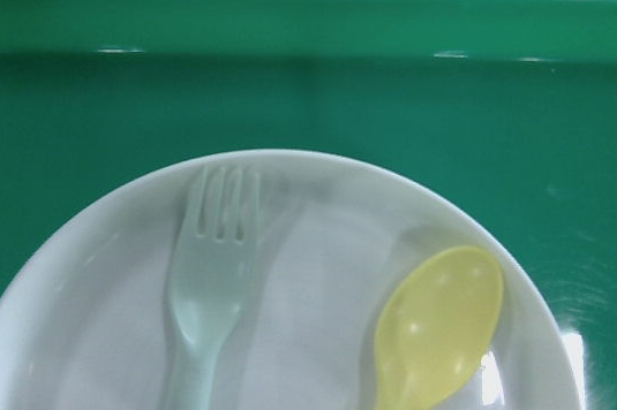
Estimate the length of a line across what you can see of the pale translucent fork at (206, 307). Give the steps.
True span: about 2.4 cm
Edges: (167, 304), (241, 311)
Span in pixels = sqrt((241 - 167)^2 + (311 - 304)^2) = 74 px
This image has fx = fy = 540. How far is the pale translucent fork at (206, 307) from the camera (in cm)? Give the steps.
Distance from the camera = focal length * true span / span in pixels = 540 * 2.4 / 74 = 17.5 cm
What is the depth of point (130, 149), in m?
0.176
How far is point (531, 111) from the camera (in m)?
0.178
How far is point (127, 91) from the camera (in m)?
0.176
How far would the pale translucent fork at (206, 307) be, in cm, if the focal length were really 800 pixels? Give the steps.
Distance from the camera = focal length * true span / span in pixels = 800 * 2.4 / 74 = 25.9 cm
